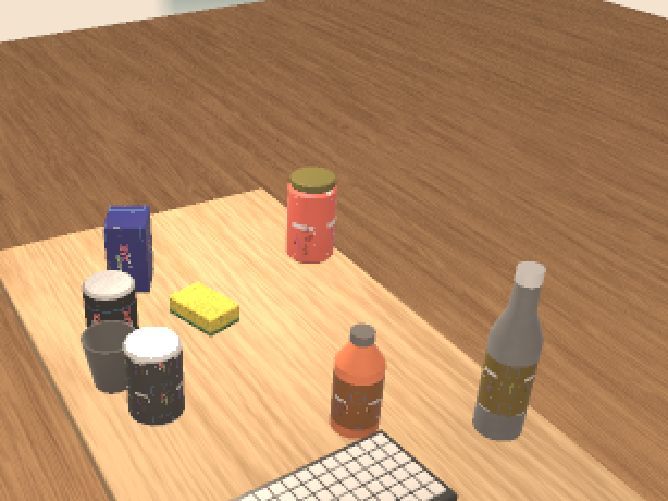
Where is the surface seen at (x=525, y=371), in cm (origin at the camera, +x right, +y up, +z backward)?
(21.8, -14.2, -104.2)

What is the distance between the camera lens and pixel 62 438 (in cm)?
220.8

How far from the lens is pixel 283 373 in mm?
1180

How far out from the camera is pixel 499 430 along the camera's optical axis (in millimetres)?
1086

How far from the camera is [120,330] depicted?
3.720 ft

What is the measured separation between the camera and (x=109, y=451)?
40.15 inches

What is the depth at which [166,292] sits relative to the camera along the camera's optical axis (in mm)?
1338

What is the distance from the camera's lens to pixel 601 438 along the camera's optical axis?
93.67 inches

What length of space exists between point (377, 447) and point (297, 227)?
468mm

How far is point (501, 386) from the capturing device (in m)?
1.055

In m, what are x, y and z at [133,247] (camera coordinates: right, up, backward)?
(-0.306, 0.006, -1.289)

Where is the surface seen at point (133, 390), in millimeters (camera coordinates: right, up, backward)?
(-249, -175, -1041)

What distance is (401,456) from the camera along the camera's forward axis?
1.032 metres

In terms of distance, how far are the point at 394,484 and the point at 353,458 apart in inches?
2.37
